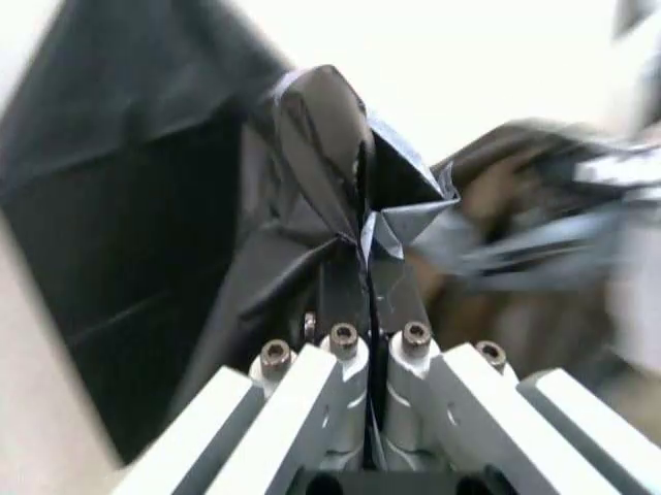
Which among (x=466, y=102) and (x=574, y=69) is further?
(x=574, y=69)

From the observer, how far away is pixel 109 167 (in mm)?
272

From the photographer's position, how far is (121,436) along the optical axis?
13.27 inches

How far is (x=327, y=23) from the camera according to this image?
1.386ft

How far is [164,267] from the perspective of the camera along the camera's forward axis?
1.052 ft

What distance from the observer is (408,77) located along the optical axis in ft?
1.749

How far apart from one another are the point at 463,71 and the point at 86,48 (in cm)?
57.8

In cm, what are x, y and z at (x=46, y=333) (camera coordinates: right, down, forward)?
(-27.4, 6.1, 31.8)

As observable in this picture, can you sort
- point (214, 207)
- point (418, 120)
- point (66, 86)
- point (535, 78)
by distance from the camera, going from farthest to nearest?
1. point (535, 78)
2. point (418, 120)
3. point (214, 207)
4. point (66, 86)

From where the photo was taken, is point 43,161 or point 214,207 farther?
point 214,207

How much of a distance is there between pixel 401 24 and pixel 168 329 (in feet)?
1.458

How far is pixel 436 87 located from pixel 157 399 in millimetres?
546

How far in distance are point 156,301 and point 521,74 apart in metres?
0.788

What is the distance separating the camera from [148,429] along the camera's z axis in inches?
13.82

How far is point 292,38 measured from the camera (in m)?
0.401

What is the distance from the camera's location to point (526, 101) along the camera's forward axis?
77.0 cm

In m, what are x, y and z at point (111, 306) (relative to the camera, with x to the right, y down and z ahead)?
(-0.200, 0.039, 0.302)
